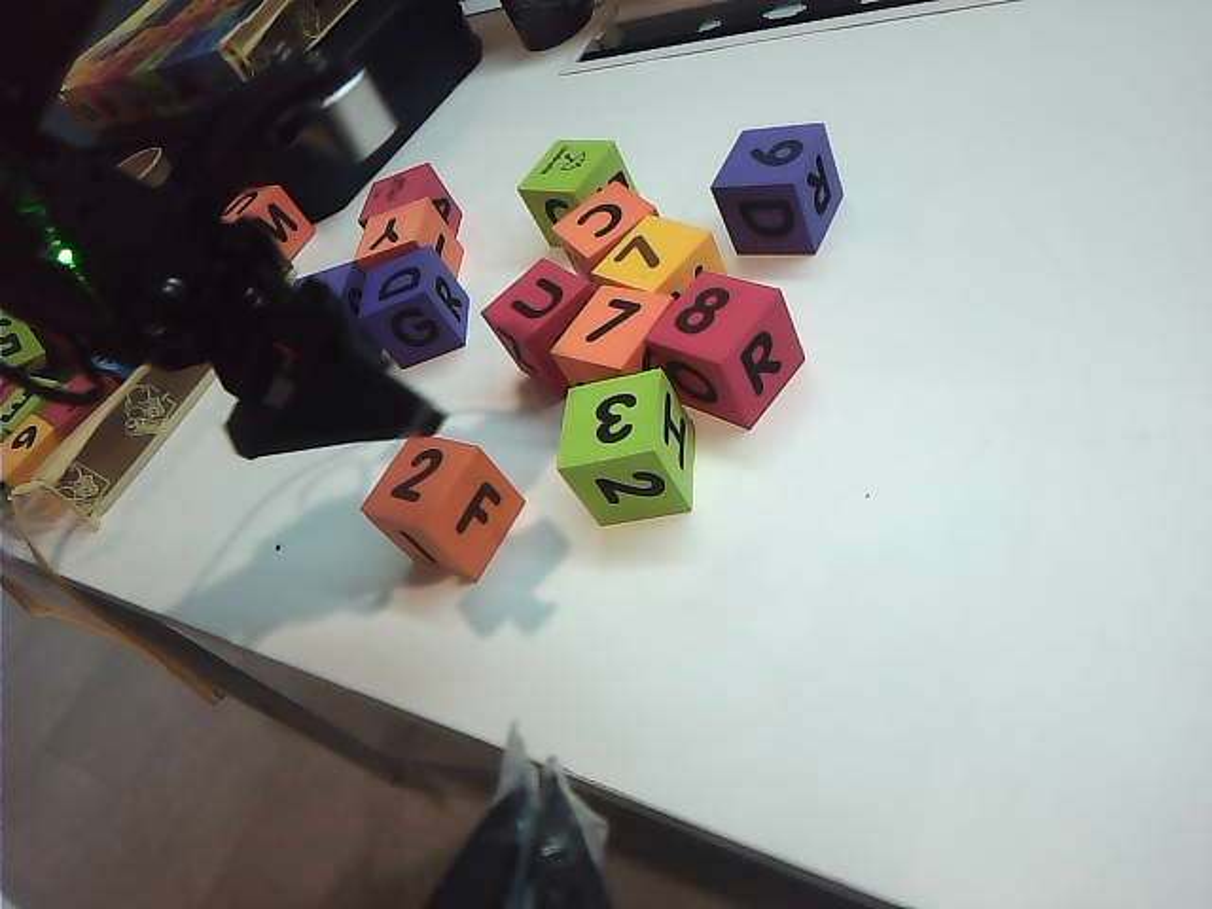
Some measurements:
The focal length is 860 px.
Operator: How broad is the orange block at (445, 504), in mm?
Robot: Approximately 70 mm
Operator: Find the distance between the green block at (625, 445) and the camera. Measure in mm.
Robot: Approximately 385 mm
